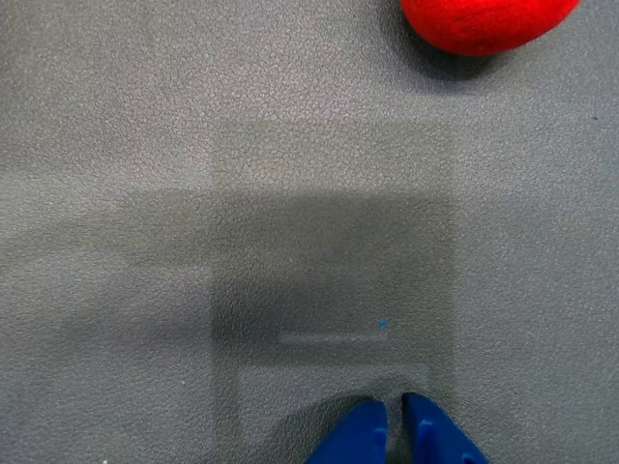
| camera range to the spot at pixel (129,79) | 3 inches |
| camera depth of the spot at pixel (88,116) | 3 inches |
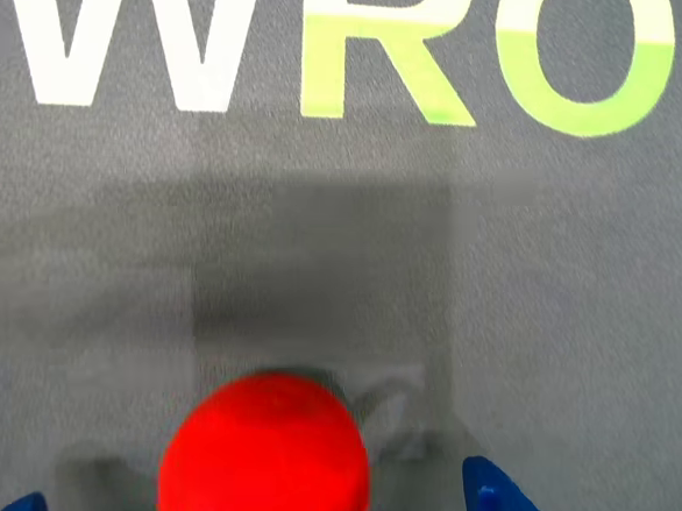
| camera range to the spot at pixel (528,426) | 3 inches |
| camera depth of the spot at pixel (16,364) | 3 inches |
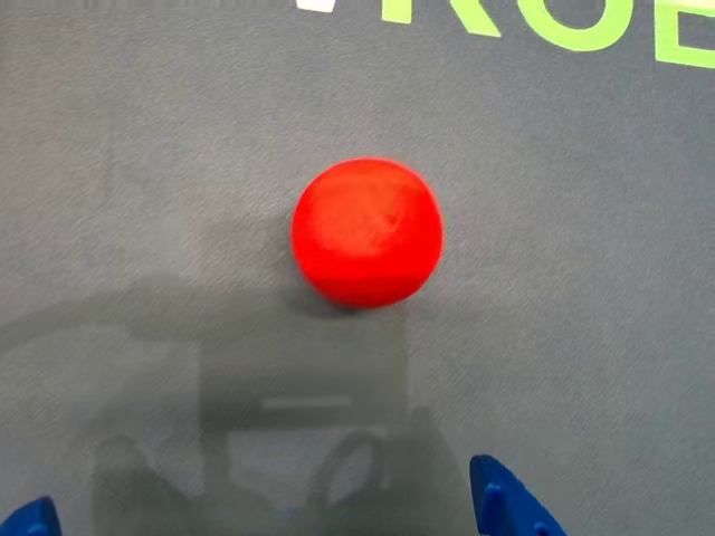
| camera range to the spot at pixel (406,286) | 3 inches |
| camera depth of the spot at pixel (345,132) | 4 inches |
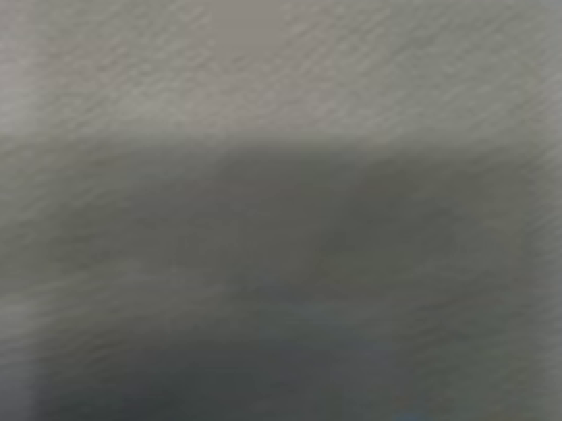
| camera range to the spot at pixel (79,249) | 3 inches |
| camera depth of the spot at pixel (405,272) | 3 inches |
